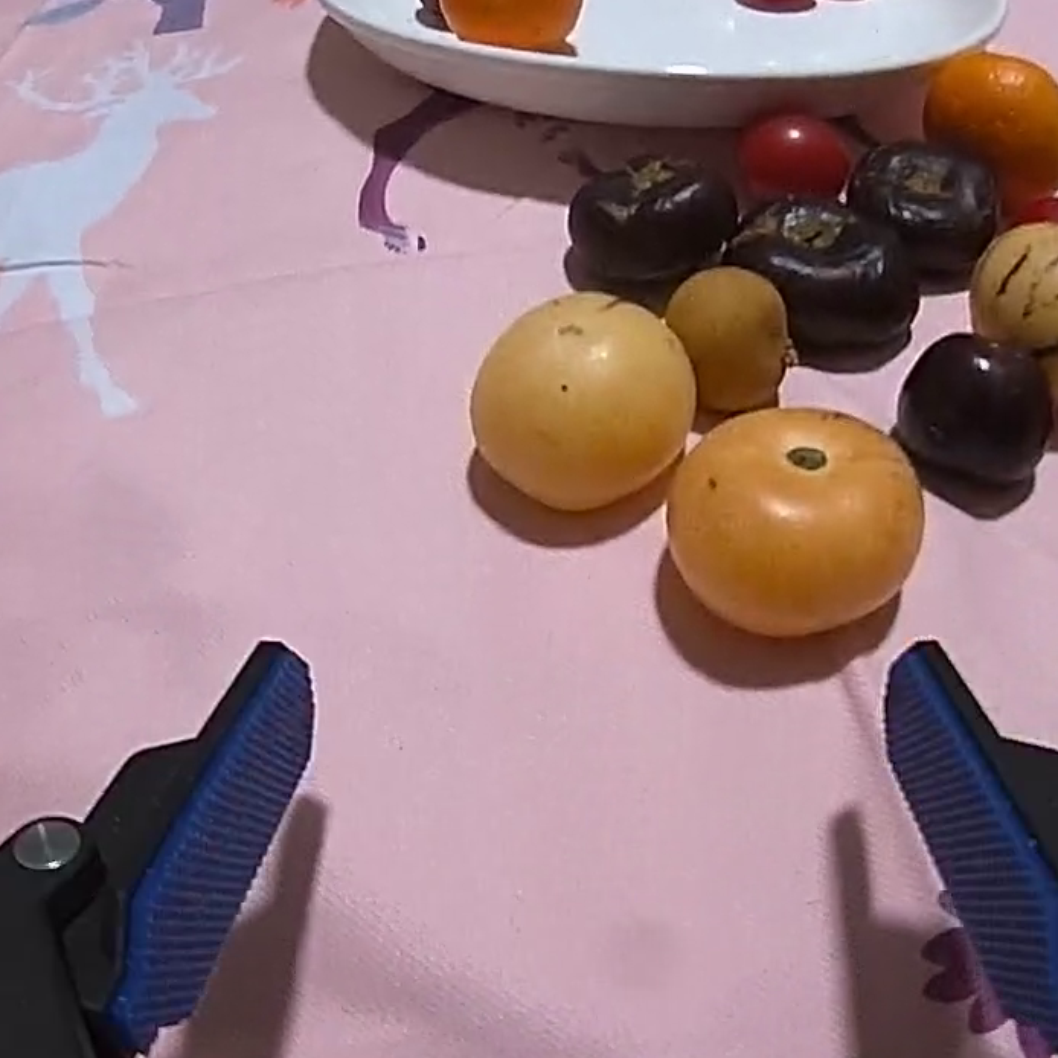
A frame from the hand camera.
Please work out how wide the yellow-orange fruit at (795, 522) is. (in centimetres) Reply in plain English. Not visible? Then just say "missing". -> 4.5 cm or so.
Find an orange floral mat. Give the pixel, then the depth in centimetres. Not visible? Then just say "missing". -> missing
